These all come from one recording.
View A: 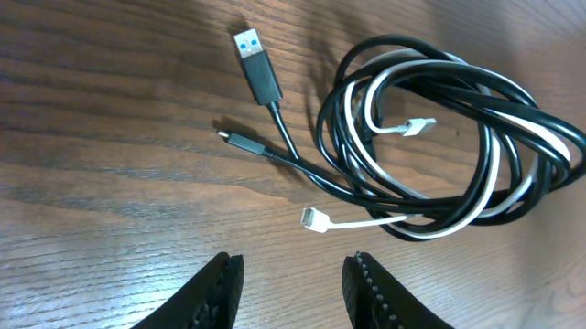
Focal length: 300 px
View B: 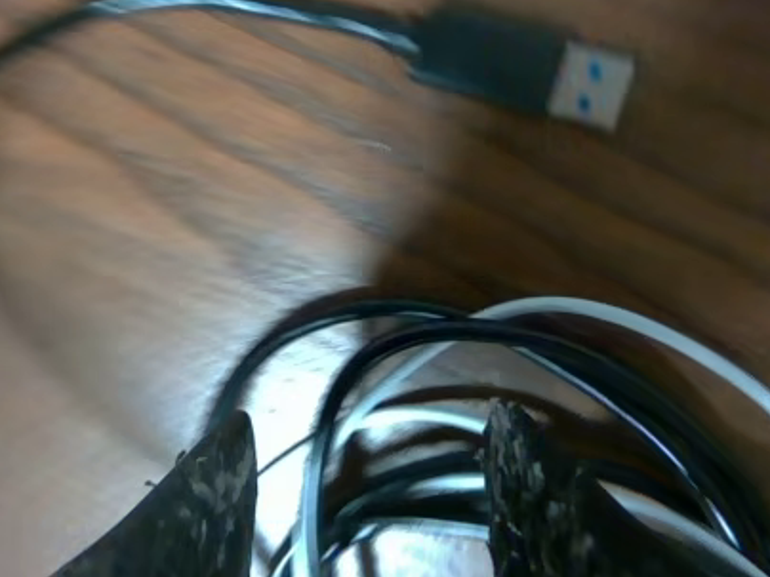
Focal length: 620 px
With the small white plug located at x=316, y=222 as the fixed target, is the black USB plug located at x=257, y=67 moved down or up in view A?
Down.
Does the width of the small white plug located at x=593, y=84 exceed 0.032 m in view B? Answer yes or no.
No.
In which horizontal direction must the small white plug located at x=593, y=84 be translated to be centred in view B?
Left.
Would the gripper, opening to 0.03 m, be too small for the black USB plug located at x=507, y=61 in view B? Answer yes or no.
No.
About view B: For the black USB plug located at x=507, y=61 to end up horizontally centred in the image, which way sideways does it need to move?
Left.
